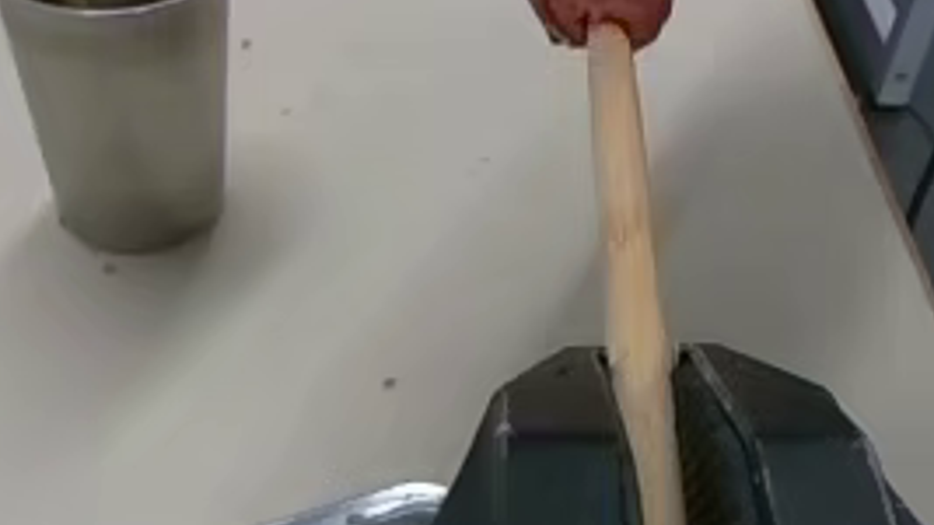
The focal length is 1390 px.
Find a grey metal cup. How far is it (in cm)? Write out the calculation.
Pixel: (120, 71)
Endpoints: (22, 83), (226, 48)
Apparent size = sqrt((226 - 22)^2 + (83 - 48)^2) = 207 px
True size: about 5.1 cm
Distance = focal length * true size / apparent size = 1390 * 5.1 / 207 = 34.2 cm
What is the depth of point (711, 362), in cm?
9.0
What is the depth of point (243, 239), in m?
0.383
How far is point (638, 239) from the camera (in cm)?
11.4
